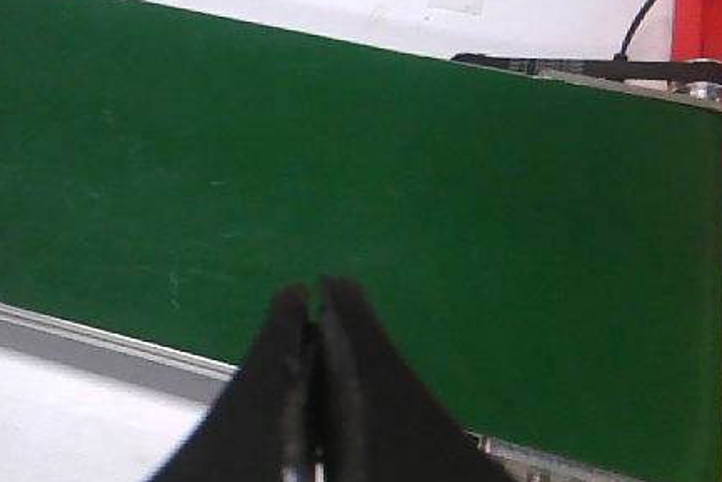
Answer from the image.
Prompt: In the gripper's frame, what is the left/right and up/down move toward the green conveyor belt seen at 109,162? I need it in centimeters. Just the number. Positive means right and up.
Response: -8.5, -6.1

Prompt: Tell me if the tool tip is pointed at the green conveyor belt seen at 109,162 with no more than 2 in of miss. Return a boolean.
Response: false

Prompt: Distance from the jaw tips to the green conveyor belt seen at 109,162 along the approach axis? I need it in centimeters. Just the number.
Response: 20.6

